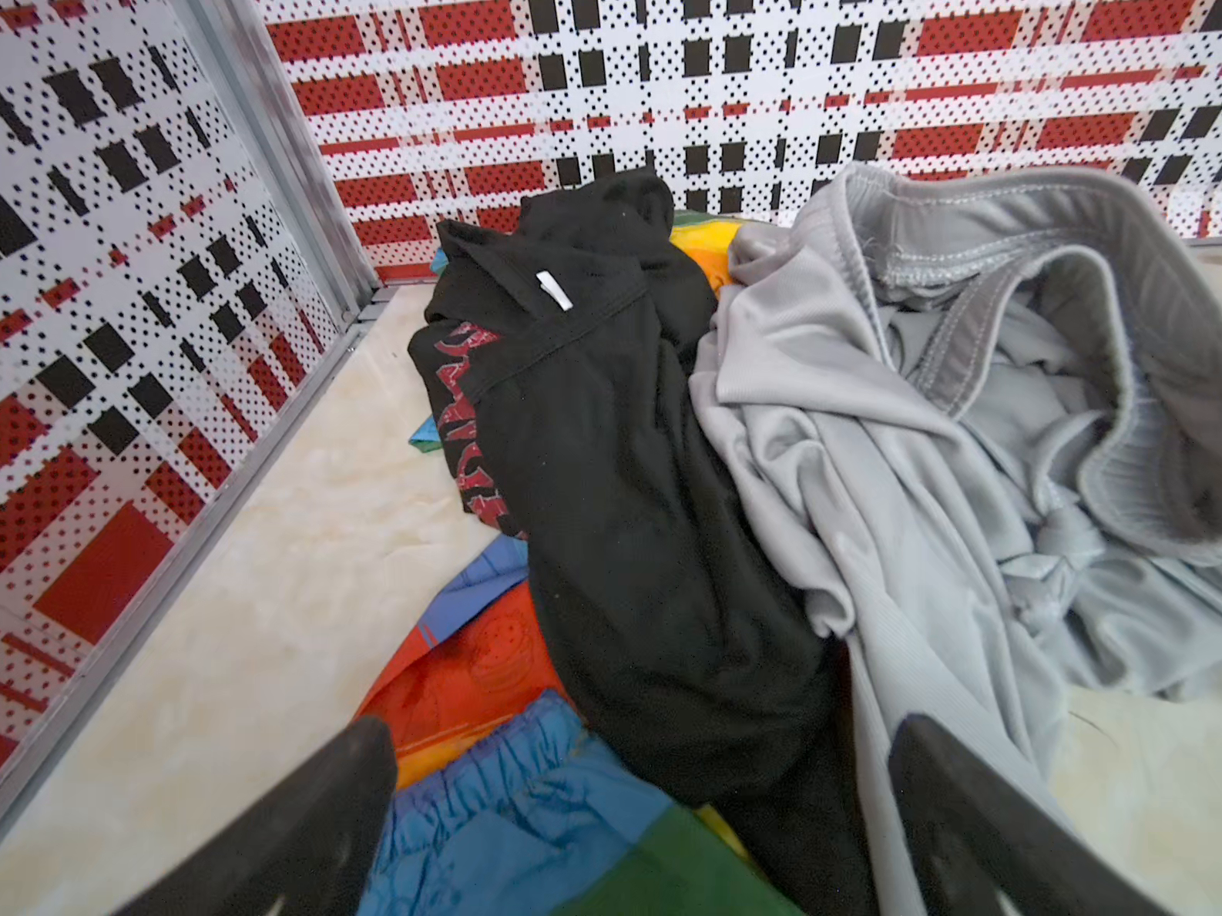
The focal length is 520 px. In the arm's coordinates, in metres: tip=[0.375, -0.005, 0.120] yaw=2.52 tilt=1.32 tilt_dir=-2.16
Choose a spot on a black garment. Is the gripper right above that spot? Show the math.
Black garment: pixel (694, 666)
Where the gripper would land: (667, 877)
Gap right in the image ~ 0.013 m
Gap up in the image ~ 0.051 m
Image right, in the arm's axes = (cos(yaw), sin(yaw)) = (cos(2.52), sin(2.52)) = (-0.813, 0.582)
Image up, in the arm's axes = (-sin(yaw), cos(yaw)) = (-0.582, -0.813)
Move = gap right * image right + gap up * image up = 0.013 * (-0.813, 0.582) + 0.051 * (-0.582, -0.813) = (-0.040, -0.034) m
Target = tip + move = (0.375, -0.005) + (-0.040, -0.034) = (0.335, -0.039) m
Distance to move = sqrt((-0.040)**2 + (-0.034)**2) = 0.052 m
Lined up (within 0.02 m)? 0.052 >= 0.02, so no
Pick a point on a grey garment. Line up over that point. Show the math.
Grey garment: pixel (997, 425)
Where the gripper would land: (667, 877)
Gap right in the image ~ 0.129 m
Gap up in the image ~ 0.110 m
Image right, in the arm's axes = (cos(yaw), sin(yaw)) = (cos(2.52), sin(2.52)) = (-0.813, 0.582)
Image up, in the arm's axes = (-sin(yaw), cos(yaw)) = (-0.582, -0.813)
Move = gap right * image right + gap up * image up = 0.129 * (-0.813, 0.582) + 0.110 * (-0.582, -0.813) = (-0.169, -0.014) m
Target = tip + move = (0.375, -0.005) + (-0.169, -0.014) = (0.206, -0.019) m
Distance to move = sqrt((-0.169)**2 + (-0.014)**2) = 0.170 m
Lined up already (within 0.02 m)? 0.170 >= 0.02, so no
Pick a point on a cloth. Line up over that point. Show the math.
Cloth: pixel (535, 833)
Where the gripper would land: (667, 877)
Gap right in the image ~ -0.041 m
Gap up in the image ~ 0.011 m
Image right, in the arm's axes = (cos(yaw), sin(yaw)) = (cos(2.52), sin(2.52)) = (-0.813, 0.582)
Image up, in the arm's axes = (-sin(yaw), cos(yaw)) = (-0.582, -0.813)
Move = gap right * image right + gap up * image up = -0.041 * (-0.813, 0.582) + 0.011 * (-0.582, -0.813) = (0.027, -0.033) m
Target = tip + move = (0.375, -0.005) + (0.027, -0.033) = (0.402, -0.038) m
Distance to move = sqrt(0.027**2 + (-0.033)**2) = 0.043 m
Lined up already (within 0.02 m)? 0.043 >= 0.02, so no
